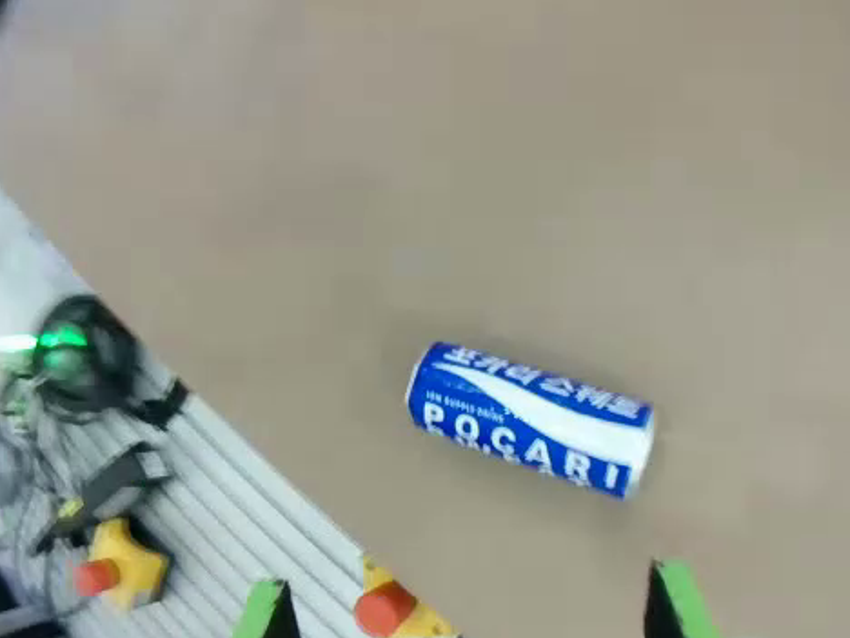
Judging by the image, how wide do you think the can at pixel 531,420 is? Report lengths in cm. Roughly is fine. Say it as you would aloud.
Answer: five centimetres
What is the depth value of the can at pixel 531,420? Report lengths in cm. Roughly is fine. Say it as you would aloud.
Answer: thirty-four centimetres
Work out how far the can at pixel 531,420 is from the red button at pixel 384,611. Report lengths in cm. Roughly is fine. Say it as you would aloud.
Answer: twenty-two centimetres
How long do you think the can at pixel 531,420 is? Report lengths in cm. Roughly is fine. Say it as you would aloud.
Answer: fourteen centimetres
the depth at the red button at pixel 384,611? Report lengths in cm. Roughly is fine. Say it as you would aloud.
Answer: forty-seven centimetres
